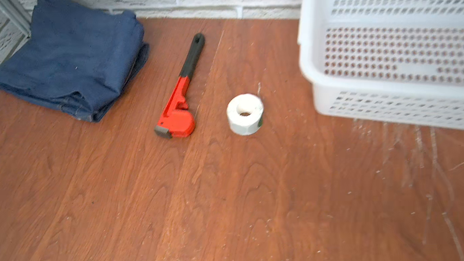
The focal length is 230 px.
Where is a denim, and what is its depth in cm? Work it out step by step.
Location: (70, 71)
Endpoints: (52, 108), (93, 9)
Size in the image = √((93 − 52)² + (108 − 9)²) = 107 px
Physical size ≈ 22.4 cm
Distance = focal length × physical size ÷ size in the image = 230 × 22.4 ÷ 107 = 48.1 cm
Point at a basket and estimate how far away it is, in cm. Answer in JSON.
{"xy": [422, 31], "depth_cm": 36.8}
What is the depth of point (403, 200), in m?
0.275
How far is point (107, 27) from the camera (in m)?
0.468
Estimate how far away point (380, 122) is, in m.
0.323
